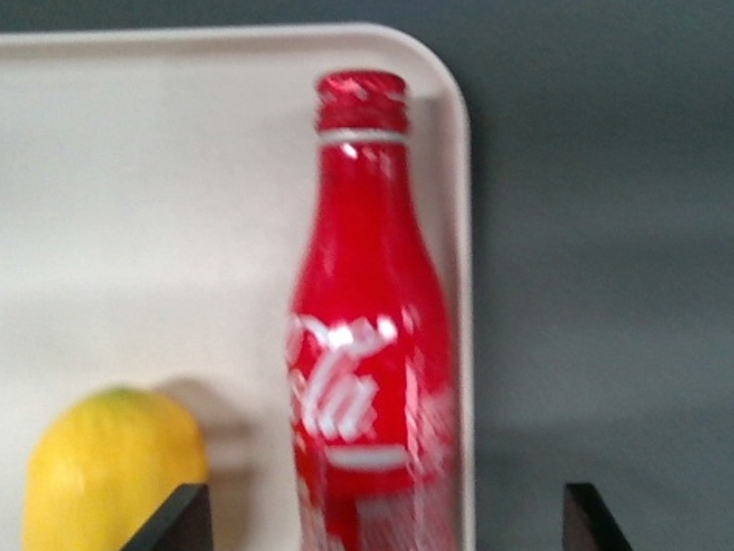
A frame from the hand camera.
(1) Which is more close to camera, the spot at (315, 261) or the spot at (8, 377)? Use a full sentence.
Solution: In the depth comparison of the spot at (315, 261) and the spot at (8, 377), the closer one is the spot at (315, 261).
(2) Give me the range from the camera to the spot at (256, 329). (Unit: cm) Use a full sentence.
Solution: In camera coordinates, the spot at (256, 329) has a depth of 22.5 cm.
(3) Need depth of the spot at (176, 424) from the camera. (Unit: cm) Use a full sentence.
Solution: The depth at the spot at (176, 424) is 20.7 cm.
